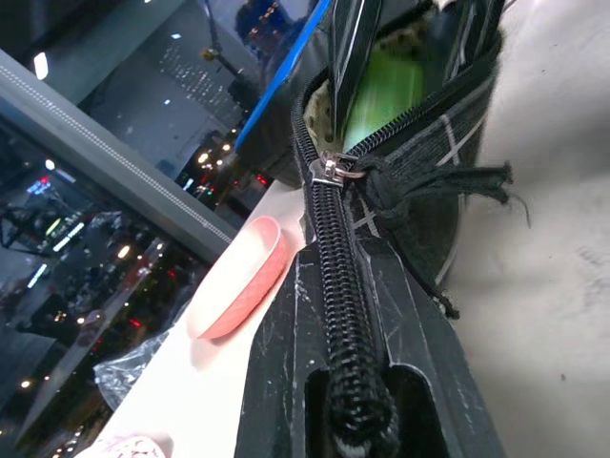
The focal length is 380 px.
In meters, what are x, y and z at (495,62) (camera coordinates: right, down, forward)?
(0.066, -0.058, 0.129)

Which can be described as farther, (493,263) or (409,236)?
(493,263)

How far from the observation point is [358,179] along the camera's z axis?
0.10 meters

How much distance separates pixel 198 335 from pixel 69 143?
464 mm

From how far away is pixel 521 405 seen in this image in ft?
0.44

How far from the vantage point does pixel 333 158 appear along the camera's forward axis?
0.10m

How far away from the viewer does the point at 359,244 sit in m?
0.08

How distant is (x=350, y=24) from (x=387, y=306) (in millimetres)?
102

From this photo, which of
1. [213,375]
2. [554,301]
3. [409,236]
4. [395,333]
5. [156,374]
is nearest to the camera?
[395,333]

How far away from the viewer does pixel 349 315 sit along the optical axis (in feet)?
0.21

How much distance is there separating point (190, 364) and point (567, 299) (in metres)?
0.40

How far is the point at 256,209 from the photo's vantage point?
0.64 m

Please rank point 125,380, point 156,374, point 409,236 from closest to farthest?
point 409,236 → point 156,374 → point 125,380

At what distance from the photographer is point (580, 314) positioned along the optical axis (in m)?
0.14

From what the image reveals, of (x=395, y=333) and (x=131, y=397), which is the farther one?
(x=131, y=397)

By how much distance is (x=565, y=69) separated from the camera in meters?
0.23

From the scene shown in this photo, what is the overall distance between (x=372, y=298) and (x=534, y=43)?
0.30 metres

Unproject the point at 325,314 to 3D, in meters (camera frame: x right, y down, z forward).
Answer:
(0.004, 0.015, 0.067)

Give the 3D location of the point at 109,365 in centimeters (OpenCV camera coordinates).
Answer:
(-39.6, 27.7, 76.5)

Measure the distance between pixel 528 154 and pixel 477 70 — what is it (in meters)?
0.11

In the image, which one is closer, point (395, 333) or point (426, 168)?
point (395, 333)

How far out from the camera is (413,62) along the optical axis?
14.4 cm

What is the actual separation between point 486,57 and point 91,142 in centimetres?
69.3
